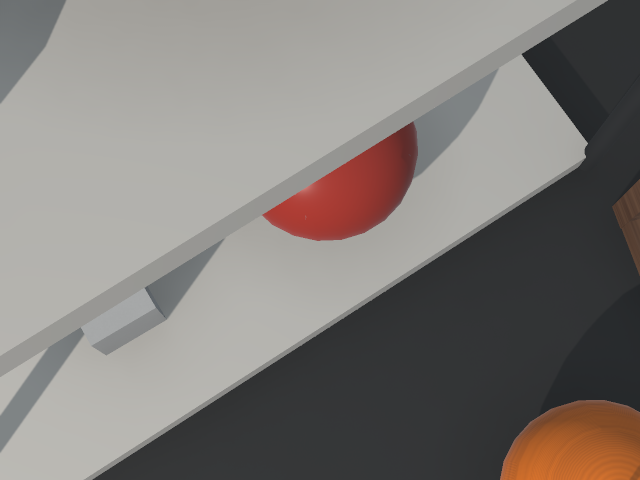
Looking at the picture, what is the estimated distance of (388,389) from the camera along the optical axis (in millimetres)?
493

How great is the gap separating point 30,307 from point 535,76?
1.131 feet

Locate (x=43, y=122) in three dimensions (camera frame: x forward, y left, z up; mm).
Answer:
(242, 65, 28)

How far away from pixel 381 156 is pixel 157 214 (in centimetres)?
20.7

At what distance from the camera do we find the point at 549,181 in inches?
19.81

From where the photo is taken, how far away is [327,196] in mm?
431

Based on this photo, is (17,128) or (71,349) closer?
(17,128)

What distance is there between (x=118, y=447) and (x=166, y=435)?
0.03 metres

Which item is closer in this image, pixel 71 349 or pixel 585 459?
pixel 585 459

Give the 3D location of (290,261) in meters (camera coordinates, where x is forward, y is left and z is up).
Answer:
(0.491, 0.014, -0.010)

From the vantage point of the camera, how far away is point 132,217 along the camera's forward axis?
236mm

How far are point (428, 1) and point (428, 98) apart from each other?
0.93 inches

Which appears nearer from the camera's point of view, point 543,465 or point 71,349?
point 543,465

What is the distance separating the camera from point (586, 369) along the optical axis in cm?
49.5

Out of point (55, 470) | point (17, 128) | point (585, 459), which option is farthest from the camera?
point (55, 470)

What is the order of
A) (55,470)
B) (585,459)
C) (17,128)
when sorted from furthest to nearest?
(55,470), (585,459), (17,128)

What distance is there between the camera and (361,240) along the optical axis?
49.4 centimetres

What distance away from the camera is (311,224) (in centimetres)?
44.2

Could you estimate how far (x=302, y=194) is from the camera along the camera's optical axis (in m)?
0.43

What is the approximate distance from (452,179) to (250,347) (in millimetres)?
127

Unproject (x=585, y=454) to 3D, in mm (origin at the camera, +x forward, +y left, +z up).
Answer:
(415, -107, -87)

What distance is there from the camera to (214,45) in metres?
0.25

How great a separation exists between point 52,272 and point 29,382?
0.26m
